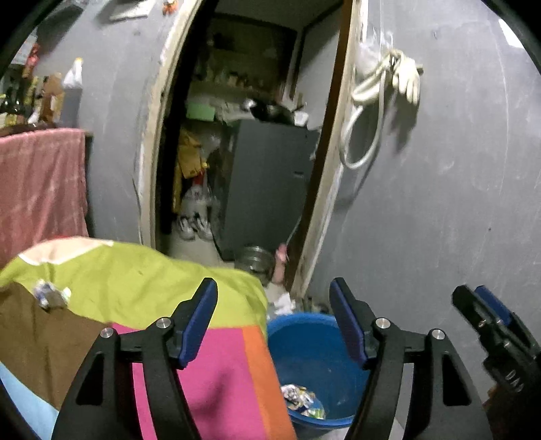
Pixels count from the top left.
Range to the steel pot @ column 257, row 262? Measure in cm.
110.4cm.

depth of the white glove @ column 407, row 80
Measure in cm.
43.4cm.

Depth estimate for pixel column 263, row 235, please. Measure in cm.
124.5cm.

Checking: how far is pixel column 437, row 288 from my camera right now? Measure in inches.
17.8in.

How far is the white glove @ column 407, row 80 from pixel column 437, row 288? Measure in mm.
665mm.

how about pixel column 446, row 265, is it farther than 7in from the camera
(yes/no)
Yes.

